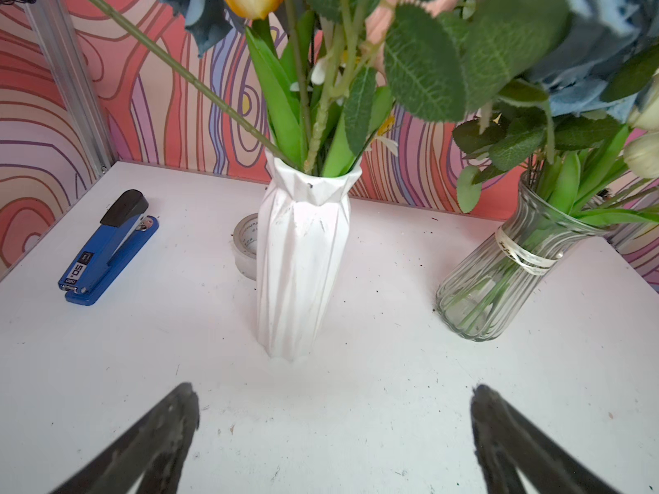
So is the white vase at x=303, y=213 closer to the fingertips, or the cream tulip at x=649, y=117? Answer in JSON.
=> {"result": "white vase"}
Along the gripper's axis, how far is the leaf at x=421, y=67 ahead of the jaws? Use metres. Answer in JSON.
=> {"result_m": 0.042}
From the jaws, how far left or right is the leaf at x=421, y=67? Use metres. Answer in JSON. Use signs: + is right.
=> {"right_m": 0.030}
For the leaf at x=421, y=67, give the up-or-down offset from the gripper's boresight in the wrist image. Use metres. Answer in JSON. Count up as positive.
=> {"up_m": 0.095}
